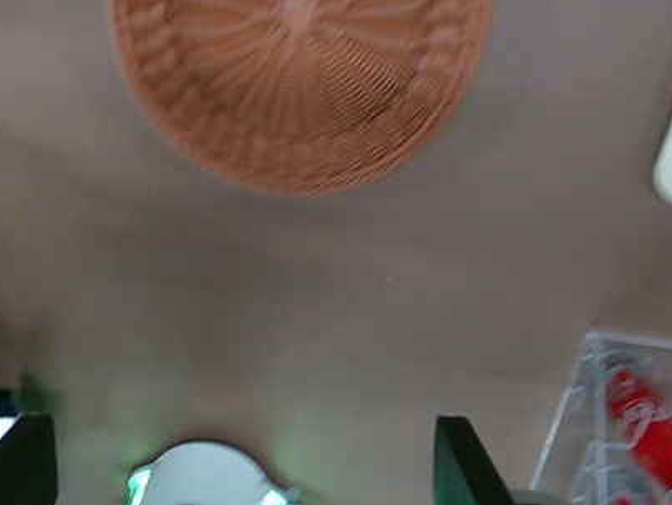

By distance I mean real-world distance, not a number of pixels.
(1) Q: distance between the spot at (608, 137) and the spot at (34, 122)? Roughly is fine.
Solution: 21in
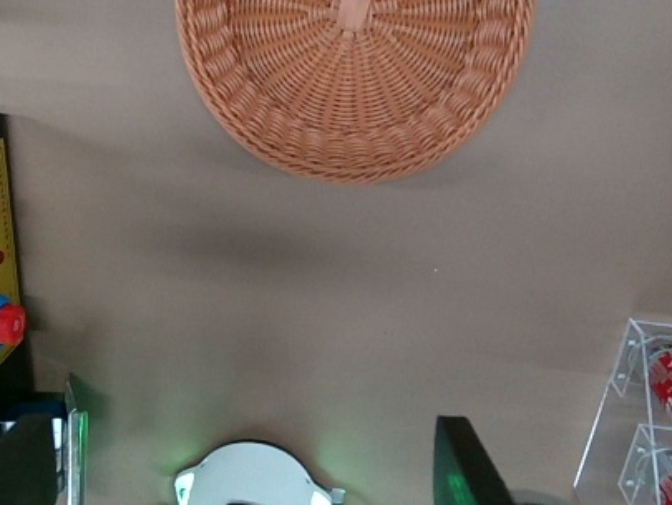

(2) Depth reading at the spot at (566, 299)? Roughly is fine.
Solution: 26in
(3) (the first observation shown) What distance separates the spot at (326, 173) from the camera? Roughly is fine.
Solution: 22in
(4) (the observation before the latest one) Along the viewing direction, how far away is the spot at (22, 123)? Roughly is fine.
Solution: 23in
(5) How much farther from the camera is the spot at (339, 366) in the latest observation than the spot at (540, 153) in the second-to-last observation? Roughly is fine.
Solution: 5in
